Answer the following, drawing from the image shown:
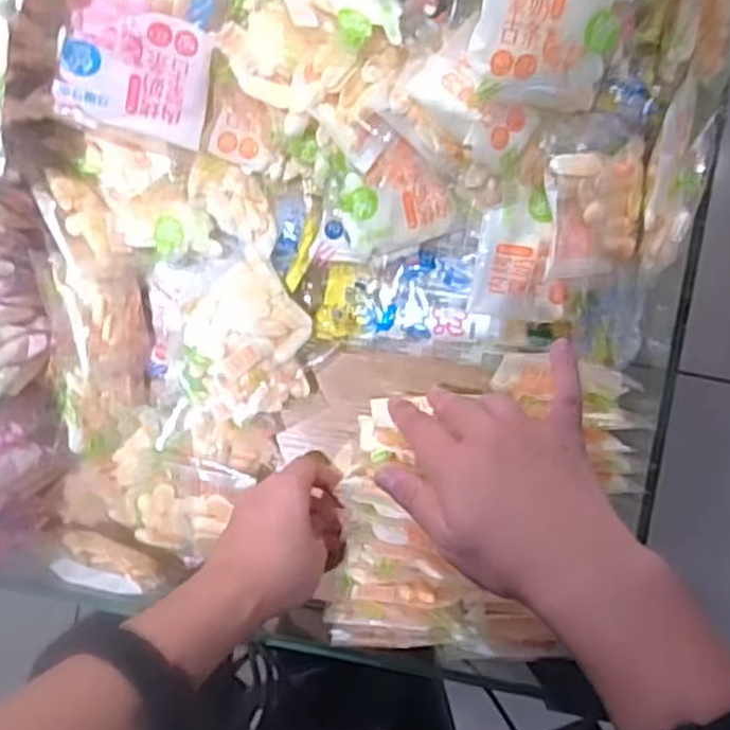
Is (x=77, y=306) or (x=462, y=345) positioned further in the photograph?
(x=462, y=345)

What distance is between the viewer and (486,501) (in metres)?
0.402

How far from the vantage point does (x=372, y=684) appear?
585 mm

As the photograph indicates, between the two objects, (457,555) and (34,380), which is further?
(34,380)

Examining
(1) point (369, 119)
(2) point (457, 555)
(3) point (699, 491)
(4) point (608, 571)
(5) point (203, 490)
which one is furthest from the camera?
(3) point (699, 491)

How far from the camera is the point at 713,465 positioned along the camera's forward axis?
1390mm

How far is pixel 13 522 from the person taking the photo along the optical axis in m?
0.503

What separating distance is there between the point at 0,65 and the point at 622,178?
1.205ft

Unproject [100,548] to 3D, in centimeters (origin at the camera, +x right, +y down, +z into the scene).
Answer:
(-18.7, 13.0, 52.7)

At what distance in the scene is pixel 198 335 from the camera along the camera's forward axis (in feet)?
1.742

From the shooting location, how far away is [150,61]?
428mm

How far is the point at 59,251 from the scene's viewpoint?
1.559 ft

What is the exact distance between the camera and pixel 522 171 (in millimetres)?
505

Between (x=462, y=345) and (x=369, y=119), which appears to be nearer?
(x=369, y=119)

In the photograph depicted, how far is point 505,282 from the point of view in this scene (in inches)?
19.92

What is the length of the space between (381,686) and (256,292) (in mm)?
316

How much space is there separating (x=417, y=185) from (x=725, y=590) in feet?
3.837

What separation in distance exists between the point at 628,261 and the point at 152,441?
352 millimetres

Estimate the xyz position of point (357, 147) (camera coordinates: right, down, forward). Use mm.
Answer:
(-5, -133, 484)

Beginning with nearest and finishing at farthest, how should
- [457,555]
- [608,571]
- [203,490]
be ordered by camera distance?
[608,571]
[457,555]
[203,490]

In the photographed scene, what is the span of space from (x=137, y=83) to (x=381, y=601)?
0.350 metres

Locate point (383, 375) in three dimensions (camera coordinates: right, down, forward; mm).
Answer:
(13, 9, 592)

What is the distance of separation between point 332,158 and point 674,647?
340 millimetres
